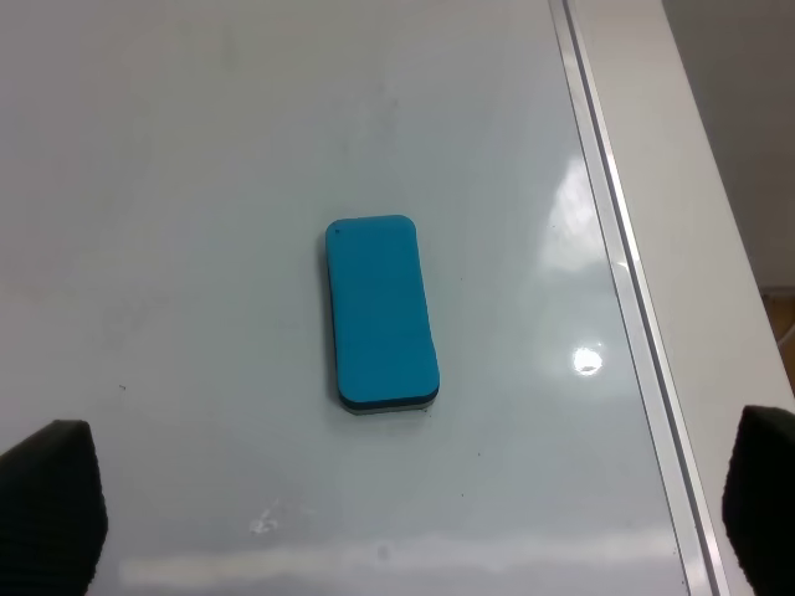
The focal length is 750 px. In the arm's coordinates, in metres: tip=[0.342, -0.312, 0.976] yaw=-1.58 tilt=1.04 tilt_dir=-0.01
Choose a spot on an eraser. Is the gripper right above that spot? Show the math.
Eraser: pixel (381, 312)
Going straight down, the gripper lands: below the picture
Gap right in the picture ≈ -0.010 m
Gap up in the picture ≈ 0.207 m
Picture right, in the arm's axes = (cos(yaw), sin(yaw)) = (cos(-1.58), sin(-1.58)) = (-0.009, -1.000)
Picture up, in the arm's axes = (-sin(yaw), cos(yaw)) = (1.000, -0.009)
Move = gap right × picture right + gap up × picture up = -0.010 × (-0.009, -1.000) + 0.207 × (1.000, -0.009) = (0.207, 0.008) m
Target = tip + move = (0.342, -0.312) + (0.207, 0.008) = (0.549, -0.304) m
Length of the move = √(0.207² + 0.008²) = 0.207 m
Lined up (within 0.02 m)? 0.207 ≥ 0.02, so no
